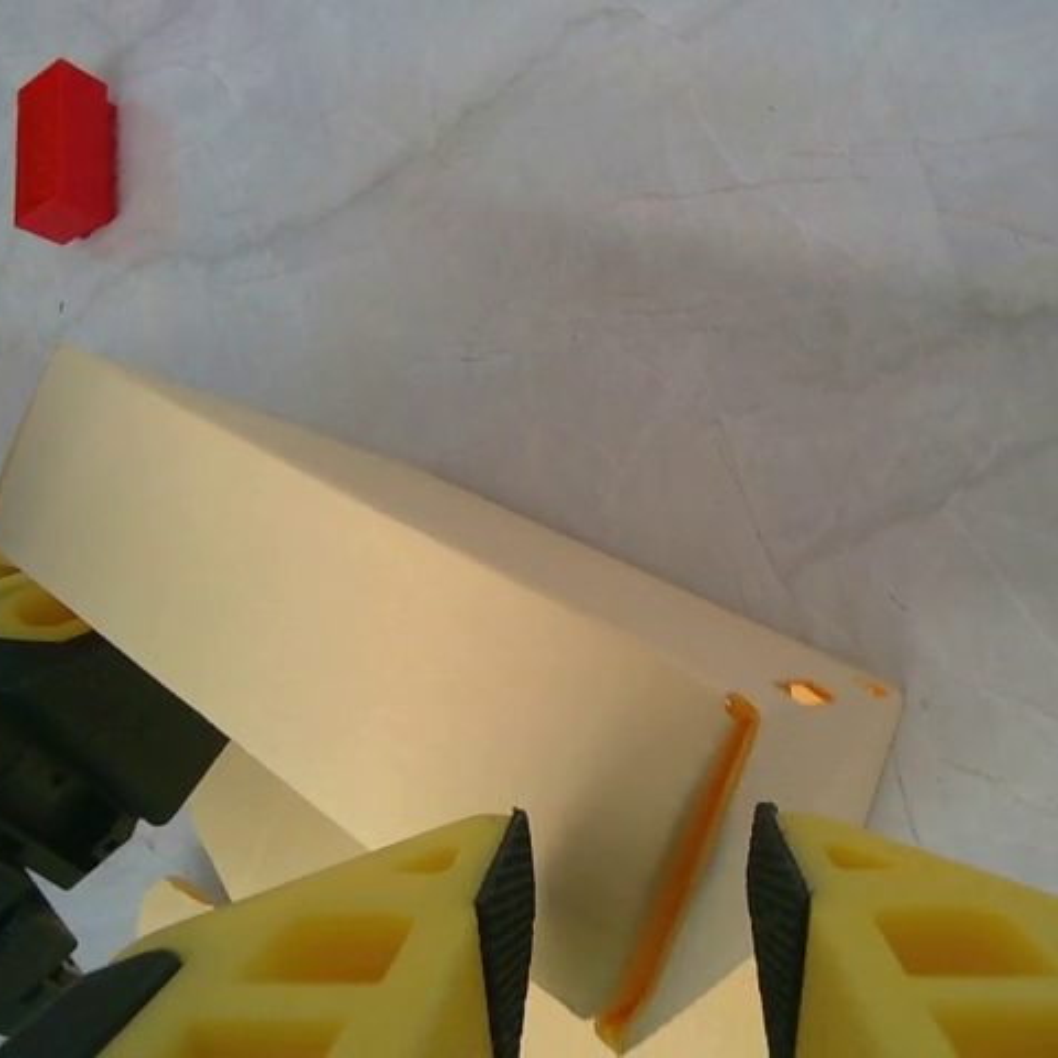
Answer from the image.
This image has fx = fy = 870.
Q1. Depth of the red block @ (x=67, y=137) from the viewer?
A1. 13.3in

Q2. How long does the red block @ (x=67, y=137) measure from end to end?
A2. 2.8in

